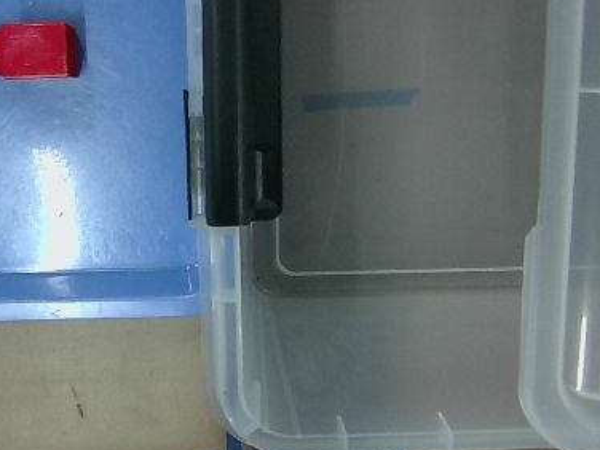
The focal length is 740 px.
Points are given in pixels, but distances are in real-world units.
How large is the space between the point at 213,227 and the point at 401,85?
8.53 inches

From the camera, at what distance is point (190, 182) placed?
0.303 metres

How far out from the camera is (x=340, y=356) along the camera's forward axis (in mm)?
403

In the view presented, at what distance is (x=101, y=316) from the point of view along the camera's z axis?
0.447m

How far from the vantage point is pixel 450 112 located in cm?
47.4

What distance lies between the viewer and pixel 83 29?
1.430 feet

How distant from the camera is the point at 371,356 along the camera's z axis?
1.325 ft

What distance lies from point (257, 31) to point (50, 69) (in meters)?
0.181

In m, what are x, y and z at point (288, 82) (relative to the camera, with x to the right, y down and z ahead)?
(-0.008, -0.089, 0.457)

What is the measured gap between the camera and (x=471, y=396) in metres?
0.362

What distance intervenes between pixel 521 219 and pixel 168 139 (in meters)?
0.232

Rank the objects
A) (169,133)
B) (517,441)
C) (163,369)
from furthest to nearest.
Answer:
(163,369) > (169,133) > (517,441)

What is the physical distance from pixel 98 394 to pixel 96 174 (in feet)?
0.484

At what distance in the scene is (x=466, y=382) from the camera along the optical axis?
0.378 meters

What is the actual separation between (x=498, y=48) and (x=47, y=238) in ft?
1.007

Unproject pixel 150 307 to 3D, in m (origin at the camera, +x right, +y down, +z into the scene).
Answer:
(-0.092, 0.051, 0.450)

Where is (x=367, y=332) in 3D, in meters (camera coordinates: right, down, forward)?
(0.039, 0.062, 0.435)

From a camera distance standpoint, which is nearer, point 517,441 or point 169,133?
point 517,441

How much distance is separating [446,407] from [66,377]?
255mm

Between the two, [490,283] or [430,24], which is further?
[490,283]

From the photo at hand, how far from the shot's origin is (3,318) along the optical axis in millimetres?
440

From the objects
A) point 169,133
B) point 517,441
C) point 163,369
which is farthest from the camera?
point 163,369
